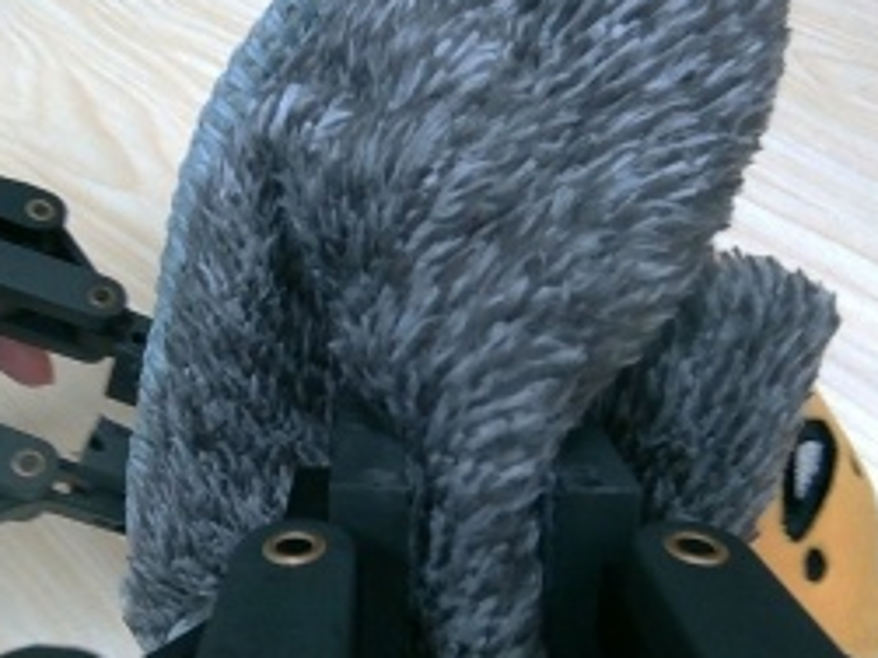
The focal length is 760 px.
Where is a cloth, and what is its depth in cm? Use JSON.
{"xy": [470, 222], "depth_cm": 7.8}
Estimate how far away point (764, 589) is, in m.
0.065
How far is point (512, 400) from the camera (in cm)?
7.7
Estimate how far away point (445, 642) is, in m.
0.078
